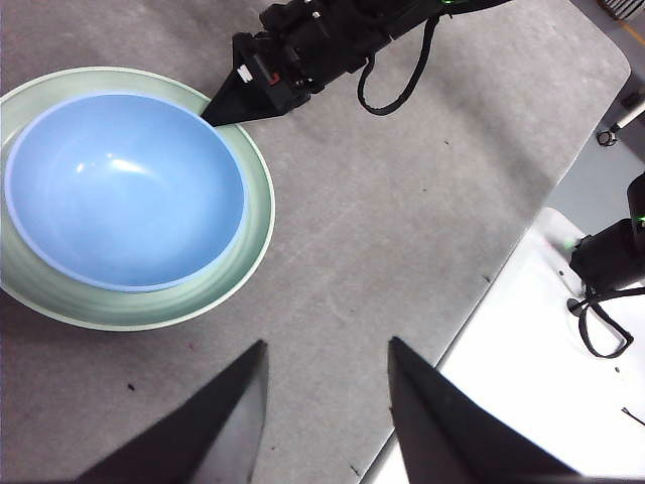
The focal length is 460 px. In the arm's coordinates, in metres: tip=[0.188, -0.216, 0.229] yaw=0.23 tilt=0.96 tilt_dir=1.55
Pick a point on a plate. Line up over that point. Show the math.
Plate: pixel (264, 202)
Spot straight below the gripper: (225, 456)
Gap right in the picture ≈ 0.004 m
Gap up in the picture ≈ 0.173 m
Picture right, in the arm's axes = (cos(yaw), sin(yaw)) = (cos(0.23), sin(0.23)) = (0.974, 0.228)
Picture up, in the arm's axes = (-sin(yaw), cos(yaw)) = (-0.228, 0.974)
Move = gap right × picture right + gap up × picture up = 0.004 × (0.974, 0.228) + 0.173 × (-0.228, 0.974) = (-0.036, 0.169) m
New position = tip + move = (0.188, -0.216) + (-0.036, 0.169) = (0.152, -0.047) m
Distance to move = √((-0.036)² + 0.169²) = 0.173 m
Lined up before the move (within 0.02 m)? 0.173 ≥ 0.02, so no
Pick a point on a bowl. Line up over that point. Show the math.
Bowl: pixel (121, 187)
Spot straight below the gripper: (225, 456)
Gap right in the picture ≈ -0.097 m
Gap up in the picture ≈ 0.172 m
Picture right, in the arm's axes = (cos(yaw), sin(yaw)) = (cos(0.23), sin(0.23)) = (0.974, 0.228)
Picture up, in the arm's axes = (-sin(yaw), cos(yaw)) = (-0.228, 0.974)
Move = gap right × picture right + gap up × picture up = -0.097 × (0.974, 0.228) + 0.172 × (-0.228, 0.974) = (-0.134, 0.145) m
New position = tip + move = (0.188, -0.216) + (-0.134, 0.145) = (0.054, -0.071) m
Distance to move = √((-0.134)² + 0.145²) = 0.197 m
Lined up before the move (within 0.02 m)? 0.197 ≥ 0.02, so no
